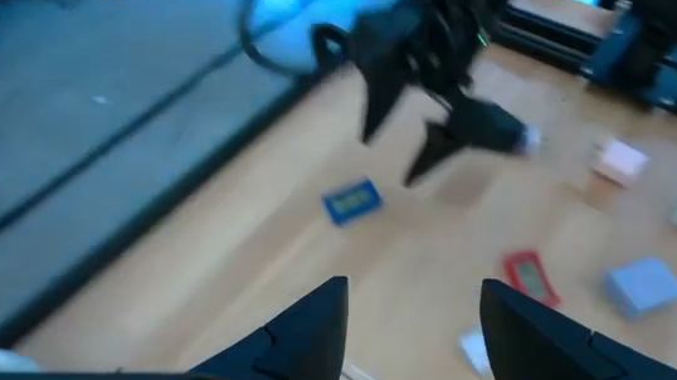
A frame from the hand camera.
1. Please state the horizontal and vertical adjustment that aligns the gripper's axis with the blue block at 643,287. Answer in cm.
Aligning the claw with the blue block at 643,287 in the end effector's frame takes 25.3 centimetres to the right and 13.8 centimetres down.
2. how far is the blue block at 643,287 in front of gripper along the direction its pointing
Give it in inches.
10.1 inches in the pointing direction.
